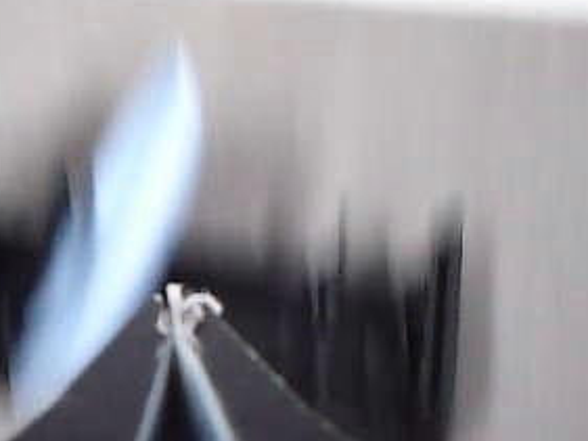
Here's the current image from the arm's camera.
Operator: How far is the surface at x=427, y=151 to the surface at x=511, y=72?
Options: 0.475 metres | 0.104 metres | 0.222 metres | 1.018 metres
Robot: 0.104 metres
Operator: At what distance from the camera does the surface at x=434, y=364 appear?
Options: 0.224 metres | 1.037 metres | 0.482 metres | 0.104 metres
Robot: 0.482 metres
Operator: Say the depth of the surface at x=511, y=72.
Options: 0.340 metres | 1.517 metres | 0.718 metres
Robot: 0.718 metres
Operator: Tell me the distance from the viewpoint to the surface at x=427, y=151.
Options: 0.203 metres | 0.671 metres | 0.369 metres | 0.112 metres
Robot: 0.671 metres
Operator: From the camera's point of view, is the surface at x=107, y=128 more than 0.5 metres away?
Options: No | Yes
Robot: Yes
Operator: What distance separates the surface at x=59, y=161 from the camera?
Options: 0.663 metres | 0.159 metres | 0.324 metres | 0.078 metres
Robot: 0.663 metres
